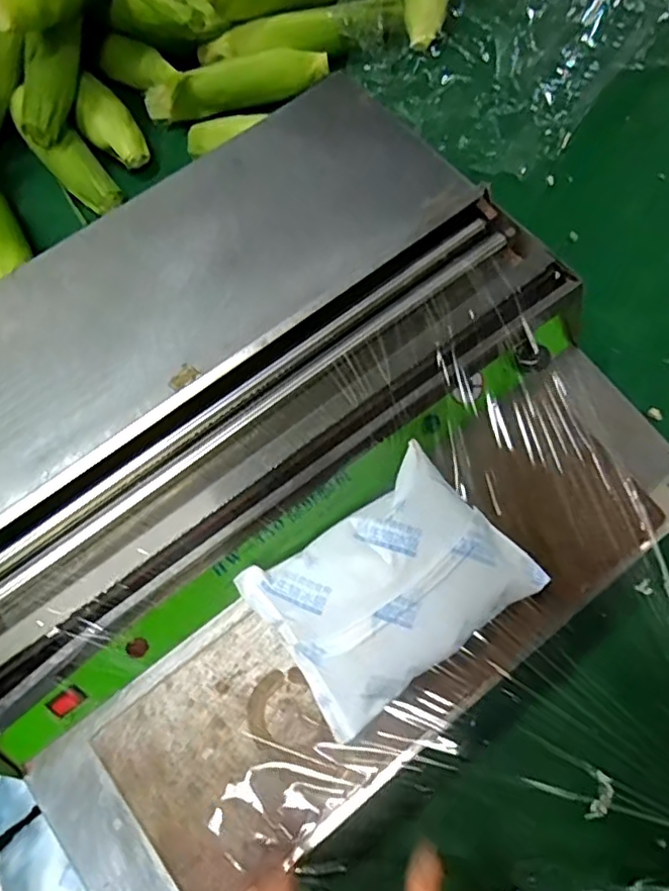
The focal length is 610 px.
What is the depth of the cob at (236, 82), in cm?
70.8
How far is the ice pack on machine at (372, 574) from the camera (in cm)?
36.8
